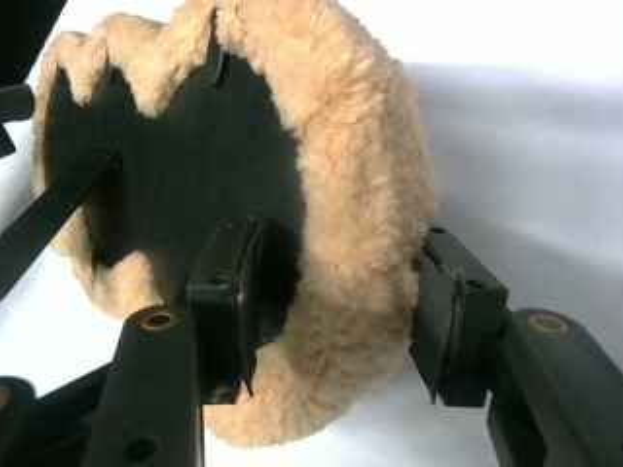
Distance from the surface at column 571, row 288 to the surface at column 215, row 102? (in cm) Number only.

10.8

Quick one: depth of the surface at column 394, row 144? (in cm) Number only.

8.1

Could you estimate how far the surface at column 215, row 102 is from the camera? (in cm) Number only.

11.0

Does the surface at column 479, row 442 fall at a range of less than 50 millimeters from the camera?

Nope

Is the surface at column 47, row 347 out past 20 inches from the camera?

Nope

